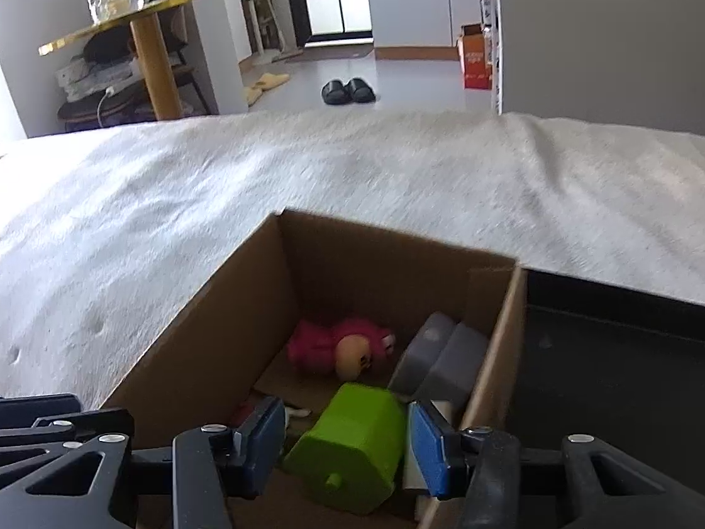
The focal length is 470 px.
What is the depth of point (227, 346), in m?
0.264
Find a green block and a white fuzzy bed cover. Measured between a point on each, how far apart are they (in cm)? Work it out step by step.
Green block: pixel (349, 456), depth ≈ 20.2 cm
White fuzzy bed cover: pixel (35, 277), depth ≈ 46.5 cm
Difference across the image ≈ 38.0 cm
Depth difference = 46.5 − 20.2 = 26.3 cm
Distance = √(difference across the image² + depth difference²) = √(38.0² + 26.3²) = 46.2 cm
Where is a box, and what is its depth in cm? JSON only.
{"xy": [475, 64], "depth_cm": 189.7}
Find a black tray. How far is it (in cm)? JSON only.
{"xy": [688, 387], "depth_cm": 24.9}
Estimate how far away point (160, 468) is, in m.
0.085
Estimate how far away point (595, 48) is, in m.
1.186
